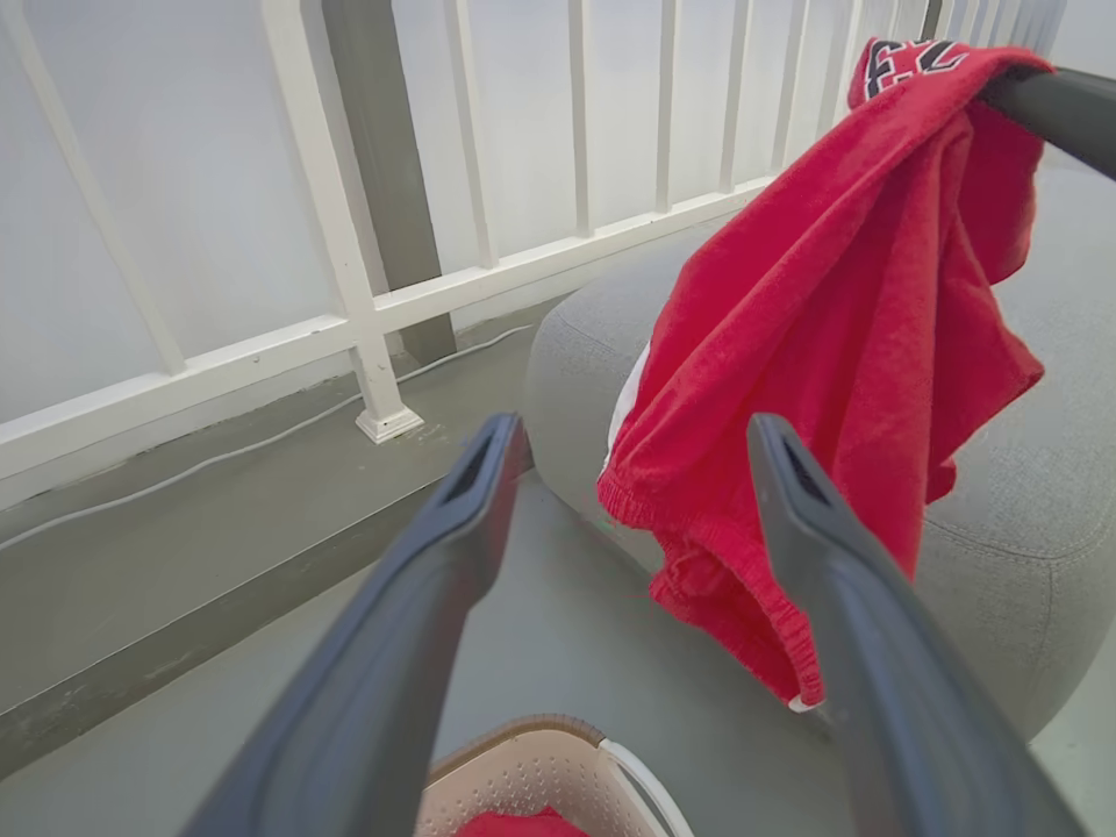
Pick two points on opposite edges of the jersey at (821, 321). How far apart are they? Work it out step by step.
Actual span ≈ 12.7 cm
Endpoints: (703, 245), (982, 426)
Span in pixels = √((982 − 703)² + (426 − 245)²) = 333 px
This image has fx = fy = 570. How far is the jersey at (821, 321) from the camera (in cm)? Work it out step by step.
Distance from the camera = focal length × actual span ÷ span in pixels = 570 × 12.7 ÷ 333 = 21.7 cm
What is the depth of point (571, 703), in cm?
57.7
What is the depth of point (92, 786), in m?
0.498
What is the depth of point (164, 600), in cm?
58.5
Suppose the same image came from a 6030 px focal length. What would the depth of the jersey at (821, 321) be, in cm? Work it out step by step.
Distance from the camera = focal length × actual span ÷ span in pixels = 6030 × 12.7 ÷ 333 = 230.0 cm
